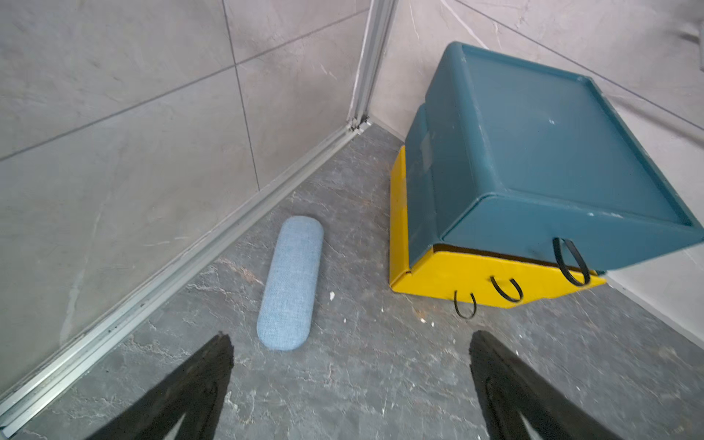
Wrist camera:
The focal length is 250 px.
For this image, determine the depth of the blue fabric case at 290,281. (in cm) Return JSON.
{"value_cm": 29.9}

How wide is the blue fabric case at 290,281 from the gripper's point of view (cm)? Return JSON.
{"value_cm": 6.1}

